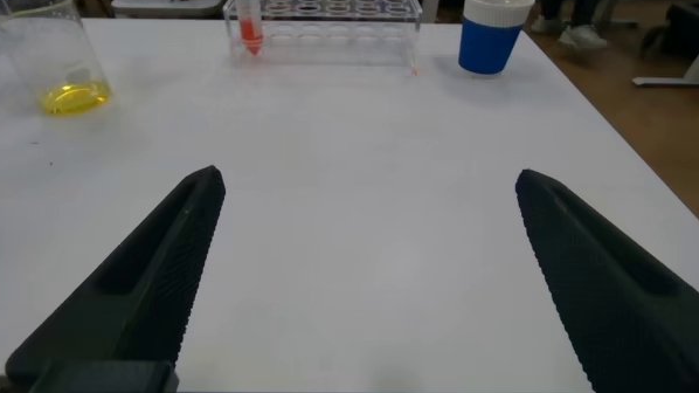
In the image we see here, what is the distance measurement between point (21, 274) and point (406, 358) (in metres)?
0.270

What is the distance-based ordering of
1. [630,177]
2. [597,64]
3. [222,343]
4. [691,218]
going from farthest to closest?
[597,64], [630,177], [691,218], [222,343]

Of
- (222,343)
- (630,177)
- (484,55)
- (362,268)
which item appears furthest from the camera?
(484,55)

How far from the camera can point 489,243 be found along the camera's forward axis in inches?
11.48

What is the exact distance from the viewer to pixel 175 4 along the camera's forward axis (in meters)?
1.976

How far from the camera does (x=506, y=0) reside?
462 millimetres

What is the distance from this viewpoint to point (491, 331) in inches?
9.48

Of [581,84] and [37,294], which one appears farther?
[581,84]

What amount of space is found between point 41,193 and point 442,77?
17.53 inches

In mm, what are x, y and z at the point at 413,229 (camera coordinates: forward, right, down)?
(299, 50, 26)

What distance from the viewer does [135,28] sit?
59.1cm

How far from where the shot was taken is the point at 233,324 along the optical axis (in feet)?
0.783

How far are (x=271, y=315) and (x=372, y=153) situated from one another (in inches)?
7.32

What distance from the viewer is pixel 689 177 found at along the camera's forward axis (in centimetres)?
149.7

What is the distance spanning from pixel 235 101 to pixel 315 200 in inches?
7.51

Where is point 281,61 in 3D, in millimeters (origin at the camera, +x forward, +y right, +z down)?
(506, -92, -181)

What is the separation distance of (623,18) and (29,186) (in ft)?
12.105

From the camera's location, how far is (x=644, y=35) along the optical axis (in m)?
2.597

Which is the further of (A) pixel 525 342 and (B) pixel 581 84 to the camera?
(B) pixel 581 84

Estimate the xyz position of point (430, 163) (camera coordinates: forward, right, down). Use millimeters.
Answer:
(360, 77, -31)

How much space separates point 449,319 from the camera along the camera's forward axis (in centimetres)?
24.6

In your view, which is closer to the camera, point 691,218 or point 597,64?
point 691,218

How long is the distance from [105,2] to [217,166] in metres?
3.399
